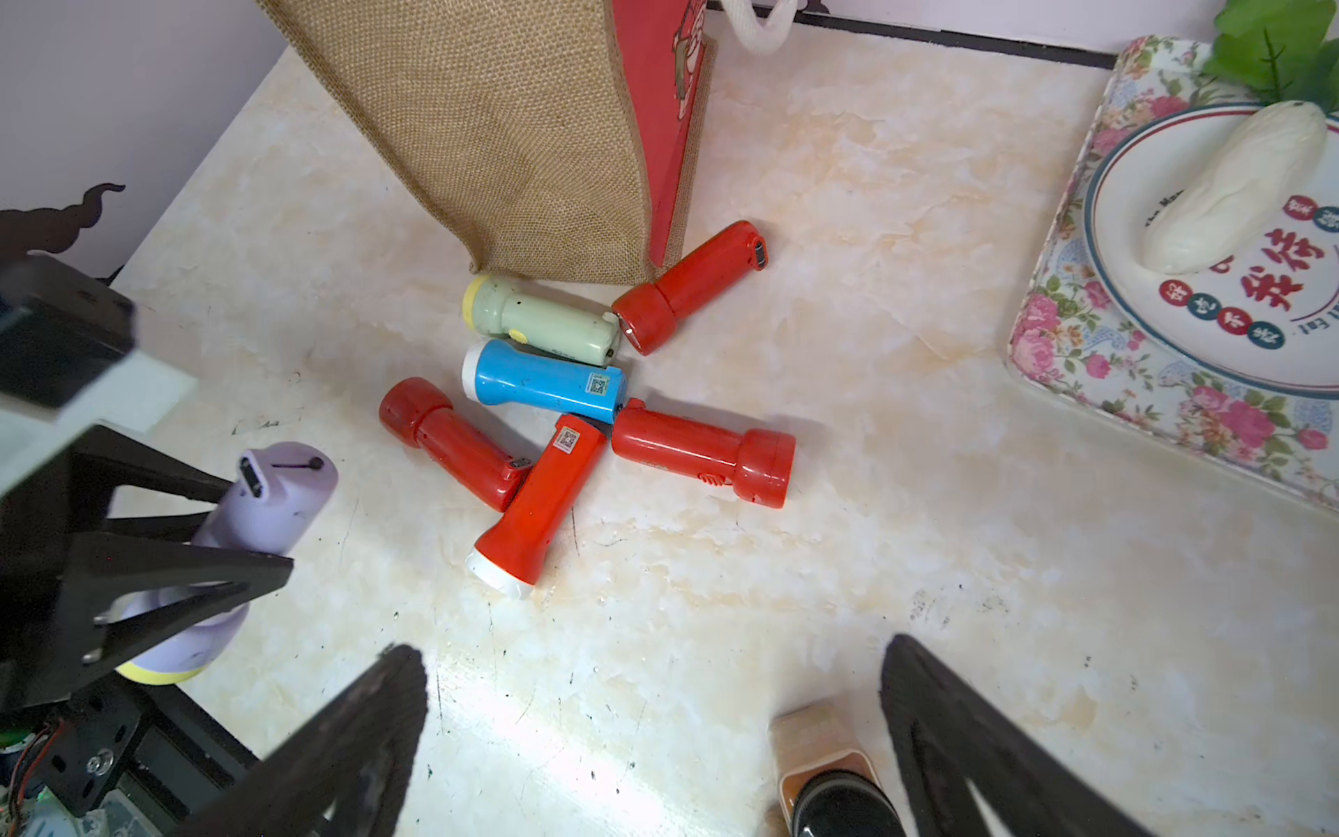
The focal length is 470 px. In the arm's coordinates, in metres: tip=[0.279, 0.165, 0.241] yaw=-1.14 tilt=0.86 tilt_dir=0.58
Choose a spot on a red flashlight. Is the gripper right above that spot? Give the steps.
Red flashlight: at (750, 460)
Spot straight below the gripper: (714, 625)
Offset right in the image ≈ 0.028 m
Offset up in the image ≈ 0.090 m
Image right, in the arm's axes = (cos(yaw), sin(yaw)) = (cos(-1.14), sin(-1.14)) = (0.418, -0.909)
Image up, in the arm's axes = (-sin(yaw), cos(yaw)) = (0.909, 0.418)
Move = offset right × image right + offset up × image up = 0.028 × (0.418, -0.909) + 0.090 × (0.909, 0.418) = (0.094, 0.012) m
Target = tip + move = (0.279, 0.165) + (0.094, 0.012) = (0.373, 0.177) m
Length of the move = √(0.094² + 0.012²) = 0.095 m
Lined up (within 0.02 m)? 0.095 ≥ 0.02, so no
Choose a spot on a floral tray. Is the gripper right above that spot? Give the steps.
Floral tray: at (1081, 353)
Spot straight below the gripper: (714, 625)
Offset right in the image ≈ 0.253 m
Offset up in the image ≈ 0.159 m
Image right, in the arm's axes = (cos(yaw), sin(yaw)) = (cos(-1.14), sin(-1.14)) = (0.418, -0.909)
Image up, in the arm's axes = (-sin(yaw), cos(yaw)) = (0.909, 0.418)
Move = offset right × image right + offset up × image up = 0.253 × (0.418, -0.909) + 0.159 × (0.909, 0.418) = (0.250, -0.164) m
Target = tip + move = (0.279, 0.165) + (0.250, -0.164) = (0.529, 0.001) m
Length of the move = √(0.250² + (-0.164)²) = 0.299 m
Lined up (within 0.02 m)? 0.299 ≥ 0.02, so no
